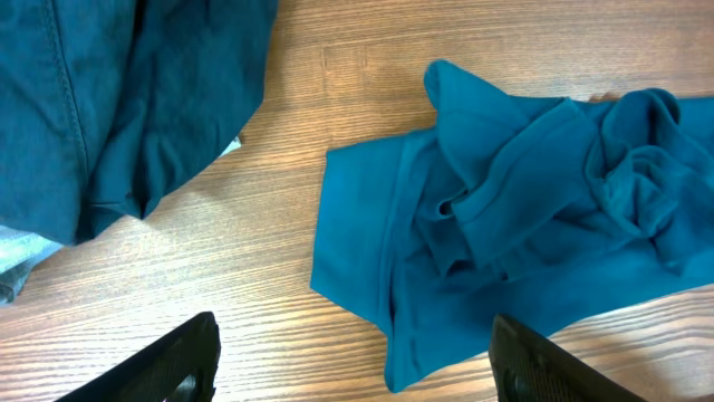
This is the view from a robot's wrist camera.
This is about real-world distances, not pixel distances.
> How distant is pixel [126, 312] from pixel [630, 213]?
0.488 m
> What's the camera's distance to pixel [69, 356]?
0.311 m
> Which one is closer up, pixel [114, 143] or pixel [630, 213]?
Pixel [114, 143]
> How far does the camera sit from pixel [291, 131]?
0.319 m
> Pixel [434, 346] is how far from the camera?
0.355 m
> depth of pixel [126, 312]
0.314 m
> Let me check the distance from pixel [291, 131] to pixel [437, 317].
0.223 m
